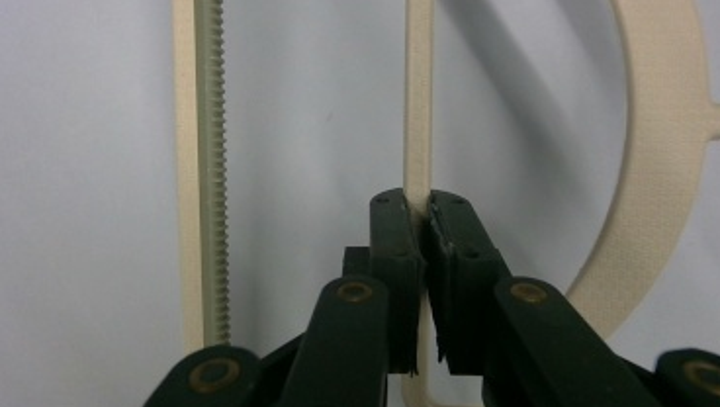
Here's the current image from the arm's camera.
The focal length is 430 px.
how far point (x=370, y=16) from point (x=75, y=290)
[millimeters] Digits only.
121

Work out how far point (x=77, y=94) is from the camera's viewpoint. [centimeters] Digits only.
12.8

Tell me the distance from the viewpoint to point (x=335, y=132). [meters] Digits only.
0.131

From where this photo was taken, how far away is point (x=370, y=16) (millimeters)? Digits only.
131

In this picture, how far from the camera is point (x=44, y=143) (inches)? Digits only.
5.0

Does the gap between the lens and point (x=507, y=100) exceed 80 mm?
yes

